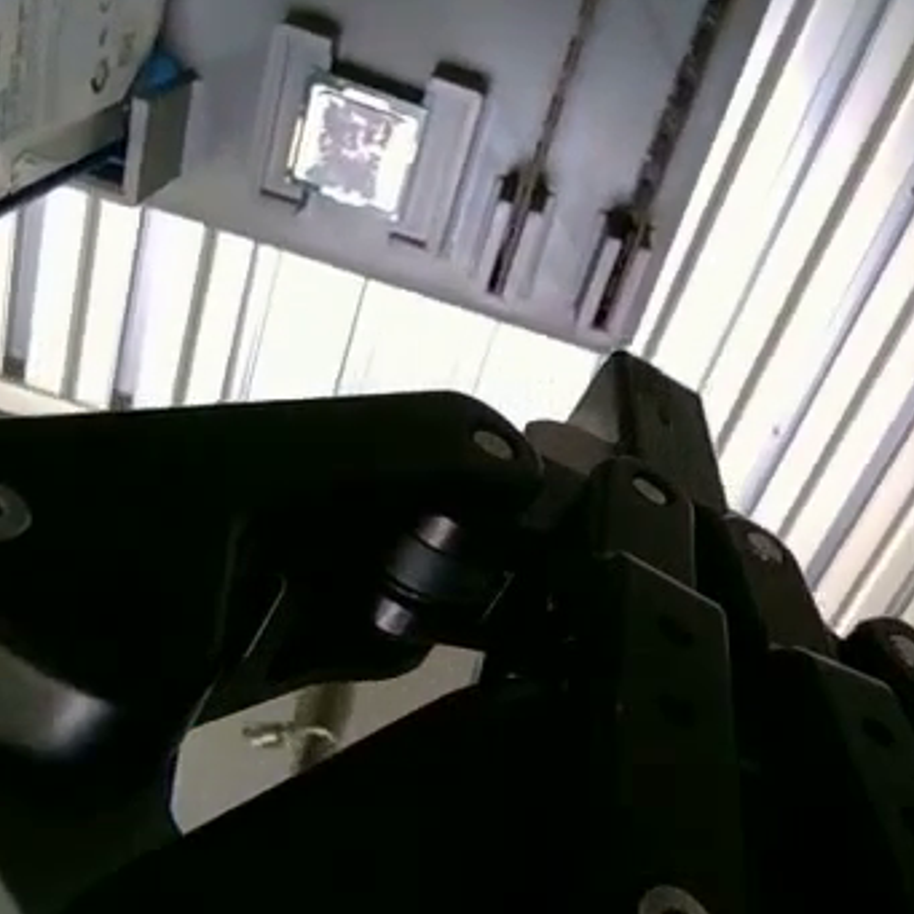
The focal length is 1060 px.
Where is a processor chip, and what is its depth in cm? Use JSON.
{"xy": [360, 135], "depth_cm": 32.7}
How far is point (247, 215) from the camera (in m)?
0.351
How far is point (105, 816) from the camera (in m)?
0.070
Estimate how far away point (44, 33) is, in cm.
25.1
